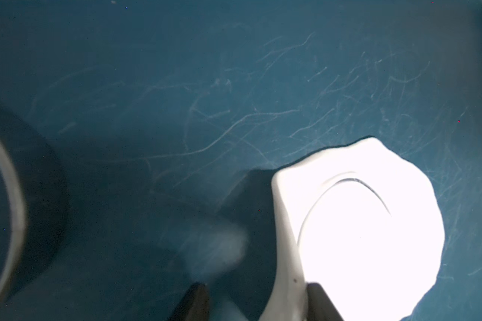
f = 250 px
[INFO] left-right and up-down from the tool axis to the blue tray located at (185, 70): 3.2 cm left; 6.8 cm up
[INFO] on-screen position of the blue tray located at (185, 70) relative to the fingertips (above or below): above
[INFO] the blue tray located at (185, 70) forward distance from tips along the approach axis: 4.8 cm
